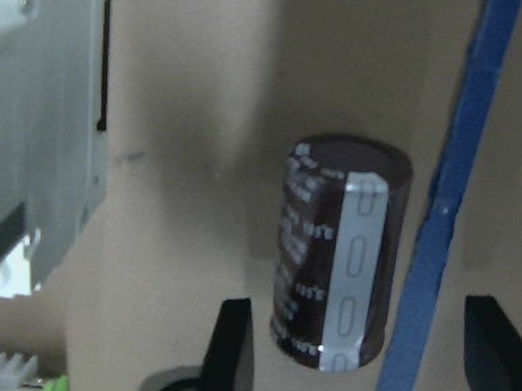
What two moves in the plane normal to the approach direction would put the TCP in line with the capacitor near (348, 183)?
0.4 cm to the left; 4.5 cm up.
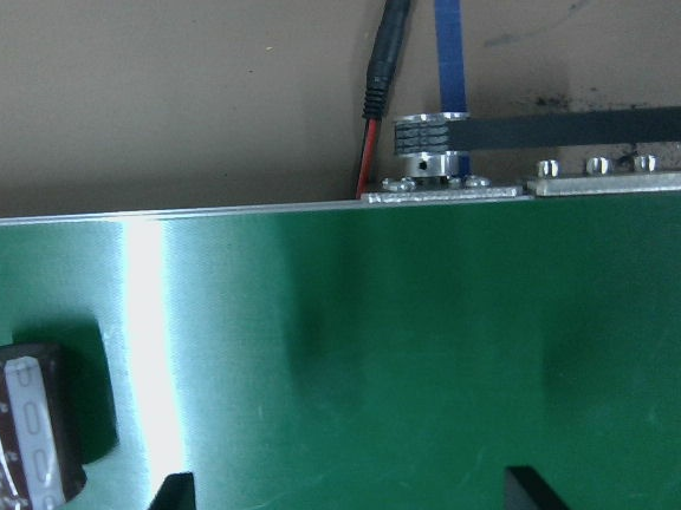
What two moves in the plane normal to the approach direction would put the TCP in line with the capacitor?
10.8 cm to the left; 2.2 cm up.
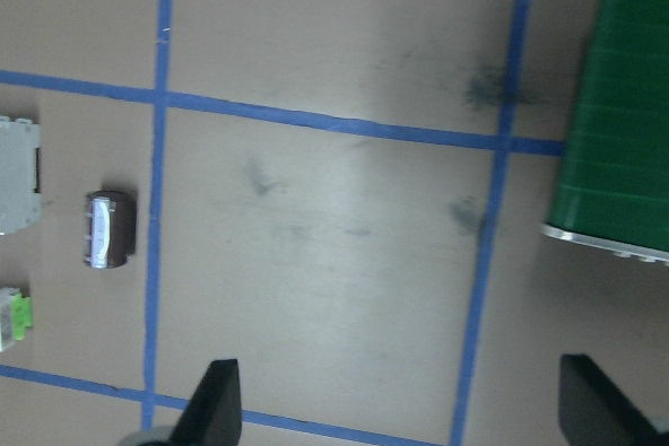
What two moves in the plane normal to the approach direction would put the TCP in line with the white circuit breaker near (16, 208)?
26.3 cm to the left; 1.4 cm up.
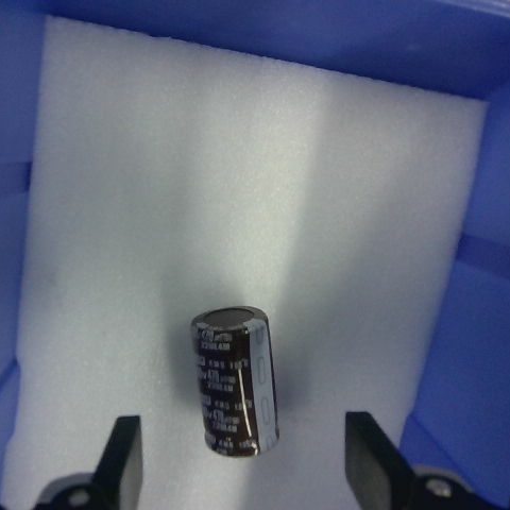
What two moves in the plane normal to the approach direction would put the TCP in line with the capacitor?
0.2 cm to the left; 2.2 cm up.
